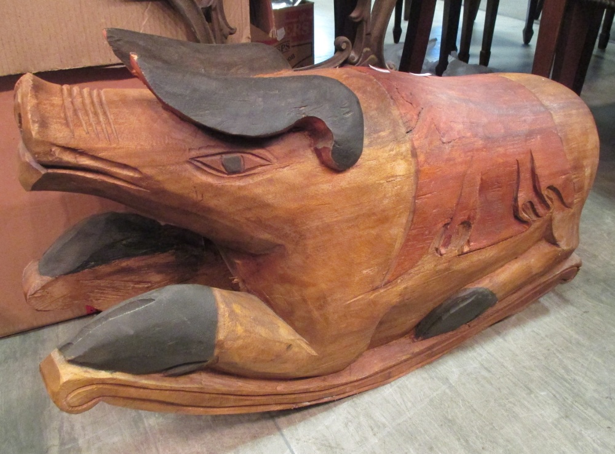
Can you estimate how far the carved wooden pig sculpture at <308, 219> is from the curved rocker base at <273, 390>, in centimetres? 27.0
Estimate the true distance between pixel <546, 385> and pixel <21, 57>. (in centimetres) 95.3
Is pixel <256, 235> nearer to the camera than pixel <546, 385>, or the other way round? pixel <256, 235>
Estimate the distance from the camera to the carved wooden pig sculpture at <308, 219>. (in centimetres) 95.2
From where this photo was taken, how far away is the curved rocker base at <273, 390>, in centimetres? 105.8
